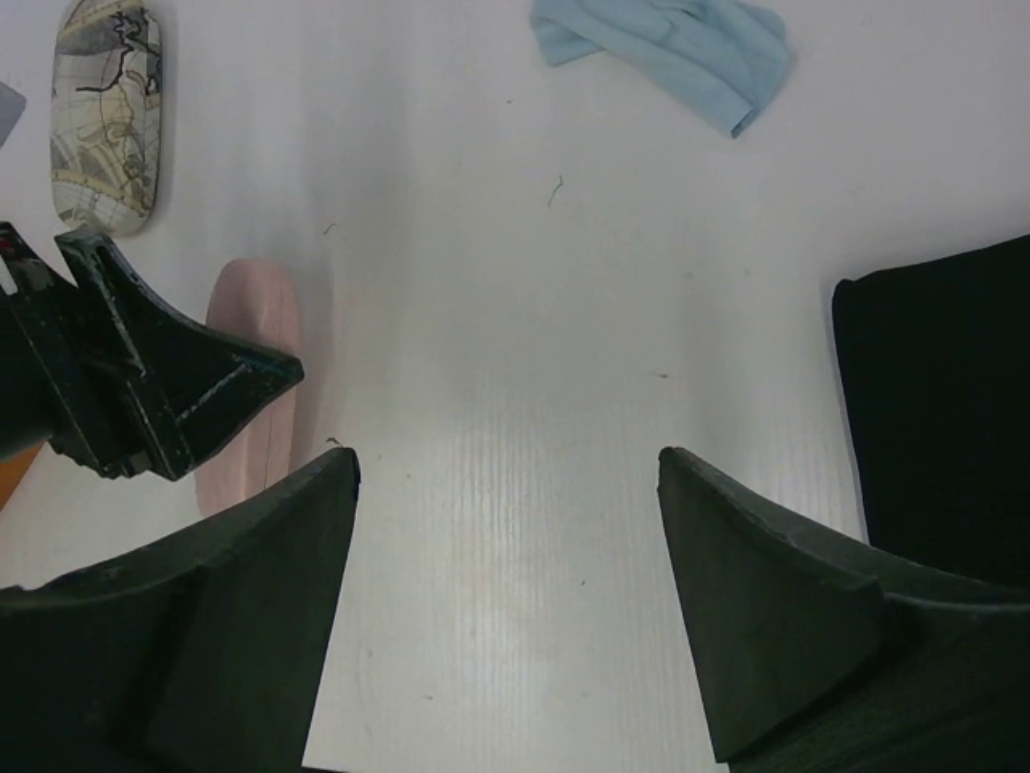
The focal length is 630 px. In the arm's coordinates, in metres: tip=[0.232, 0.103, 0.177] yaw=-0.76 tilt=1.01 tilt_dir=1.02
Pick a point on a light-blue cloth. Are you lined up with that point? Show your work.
Light-blue cloth: pixel (713, 52)
Where the gripper would land, going straight down: (615, 451)
Gap right in the picture: about 0.051 m
Gap up in the picture: about 0.192 m
Picture right, in the arm's axes = (cos(yaw), sin(yaw)) = (cos(-0.76), sin(-0.76)) = (0.725, -0.689)
Picture up, in the arm's axes = (-sin(yaw), cos(yaw)) = (0.689, 0.725)
Move = gap right * picture right + gap up * picture up = 0.051 * (0.725, -0.689) + 0.192 * (0.689, 0.725) = (0.169, 0.104) m
Target = tip + move = (0.232, 0.103) + (0.169, 0.104) = (0.401, 0.207) m
Length of the move = sqrt(0.169^2 + 0.104^2) = 0.198 m
Lined up (within 0.02 m)? 0.198 >= 0.02, so no
